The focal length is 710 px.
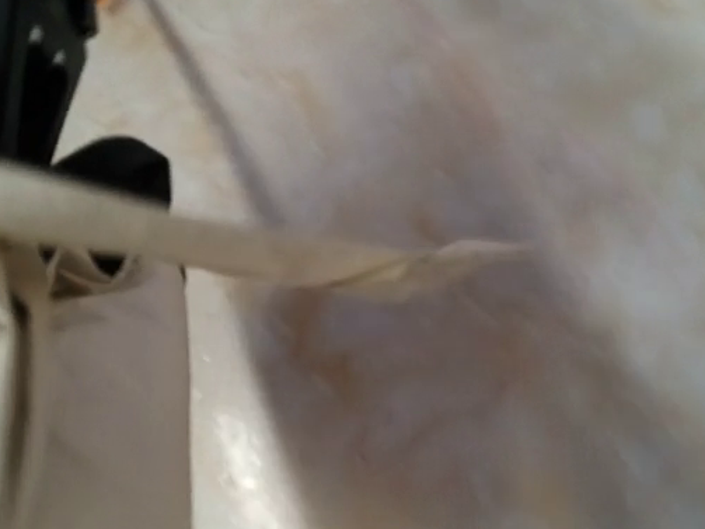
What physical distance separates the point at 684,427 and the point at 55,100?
0.620ft

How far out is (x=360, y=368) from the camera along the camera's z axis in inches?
9.10

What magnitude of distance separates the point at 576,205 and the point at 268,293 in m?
0.114

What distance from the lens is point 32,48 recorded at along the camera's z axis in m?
0.160

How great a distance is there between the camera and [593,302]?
0.209 metres

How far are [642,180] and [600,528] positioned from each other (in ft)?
0.364

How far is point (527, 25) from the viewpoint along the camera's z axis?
0.278m

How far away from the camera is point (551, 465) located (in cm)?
19.0

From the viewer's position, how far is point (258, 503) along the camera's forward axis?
8.70 inches

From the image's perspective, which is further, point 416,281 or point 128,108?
point 128,108

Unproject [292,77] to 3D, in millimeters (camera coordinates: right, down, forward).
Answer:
(-28, -86, 323)

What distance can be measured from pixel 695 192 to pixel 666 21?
0.080m

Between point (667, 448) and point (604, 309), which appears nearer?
point (667, 448)

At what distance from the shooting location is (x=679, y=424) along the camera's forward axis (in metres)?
0.181

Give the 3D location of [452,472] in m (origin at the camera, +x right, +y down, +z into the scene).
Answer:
(0.029, 0.060, 0.201)

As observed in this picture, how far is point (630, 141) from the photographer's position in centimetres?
23.2

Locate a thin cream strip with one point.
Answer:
(268,251)

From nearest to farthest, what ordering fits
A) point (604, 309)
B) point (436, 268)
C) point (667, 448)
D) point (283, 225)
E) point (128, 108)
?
point (667, 448), point (604, 309), point (436, 268), point (283, 225), point (128, 108)
